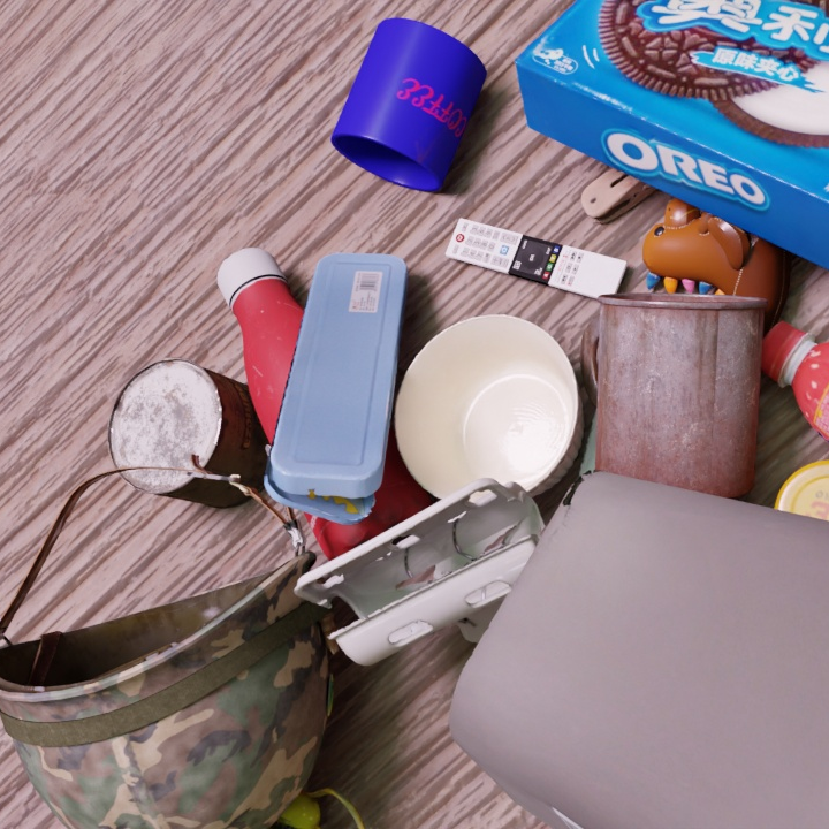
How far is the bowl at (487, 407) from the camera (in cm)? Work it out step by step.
Edge pixels: (394, 407), (581, 407)
Physical size ~ 11.3 cm
Size in the image = 581 - 394 = 187 px
Focal length ~ 1060 px
Distance from the camera = focal length * physical size / size in the image = 1060 * 11.3 / 187 = 64.1 cm
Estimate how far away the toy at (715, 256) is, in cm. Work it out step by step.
Edge pixels: (643, 238), (788, 285)
Physical size ~ 9.0 cm
Size in the image = sqrt((788 - 643)**2 + (285 - 238)**2) = 152 px
Distance from the camera = focal length * physical size / size in the image = 1060 * 9.0 / 152 = 62.8 cm
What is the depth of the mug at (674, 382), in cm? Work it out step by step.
Edge pixels: (673, 293), (673, 486)
Physical size ~ 10.7 cm
Size in the image = 486 - 293 = 193 px
Distance from the camera = focal length * physical size / size in the image = 1060 * 10.7 / 193 = 58.8 cm
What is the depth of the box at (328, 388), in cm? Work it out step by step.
Edge pixels: (369, 253), (316, 516)
Physical size ~ 16.3 cm
Size in the image = sqrt((369 - 316)**2 + (516 - 253)**2) = 268 px
Distance from the camera = focal length * physical size / size in the image = 1060 * 16.3 / 268 = 64.5 cm
